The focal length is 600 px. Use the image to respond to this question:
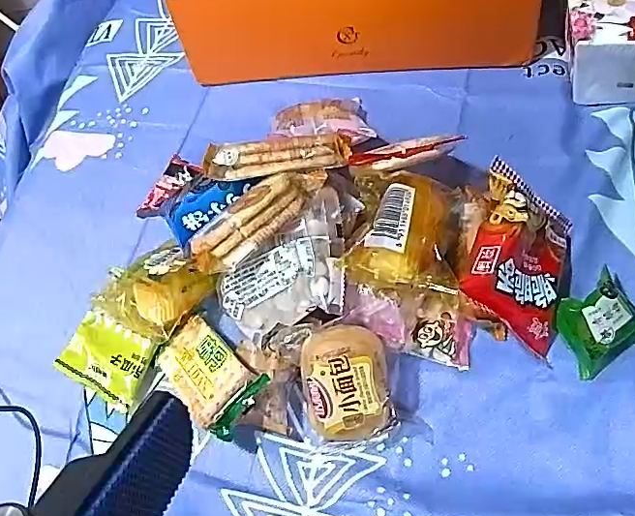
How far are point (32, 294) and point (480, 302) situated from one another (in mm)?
392

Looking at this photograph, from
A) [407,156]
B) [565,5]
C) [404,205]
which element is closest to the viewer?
[404,205]

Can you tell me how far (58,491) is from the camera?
0.086 metres

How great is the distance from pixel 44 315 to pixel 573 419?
43.7cm

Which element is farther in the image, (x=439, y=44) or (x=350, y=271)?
(x=439, y=44)

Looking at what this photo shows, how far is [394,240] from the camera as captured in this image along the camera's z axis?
1.175ft

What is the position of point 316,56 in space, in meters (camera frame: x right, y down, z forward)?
(-0.006, -0.190, 0.546)

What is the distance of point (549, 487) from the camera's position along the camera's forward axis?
13.73 inches

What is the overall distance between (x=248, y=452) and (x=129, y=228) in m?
0.232

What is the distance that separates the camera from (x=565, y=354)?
15.44 inches

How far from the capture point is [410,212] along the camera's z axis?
0.367 meters

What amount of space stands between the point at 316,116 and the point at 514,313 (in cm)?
22.2

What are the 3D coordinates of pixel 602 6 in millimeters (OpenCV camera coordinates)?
(244, -223, 447)

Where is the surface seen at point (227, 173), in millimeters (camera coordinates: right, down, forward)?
(-64, -58, 413)

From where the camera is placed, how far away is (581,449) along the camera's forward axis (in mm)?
356

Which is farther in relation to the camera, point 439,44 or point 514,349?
point 439,44

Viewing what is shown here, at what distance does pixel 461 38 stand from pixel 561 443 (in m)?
0.363

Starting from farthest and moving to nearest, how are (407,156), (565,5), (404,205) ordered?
(565,5) > (407,156) > (404,205)

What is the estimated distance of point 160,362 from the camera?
0.434 metres

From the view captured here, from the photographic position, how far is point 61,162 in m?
0.580

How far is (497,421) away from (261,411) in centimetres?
15.8

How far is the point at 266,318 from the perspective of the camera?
39.3cm

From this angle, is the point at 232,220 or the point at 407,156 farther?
the point at 407,156
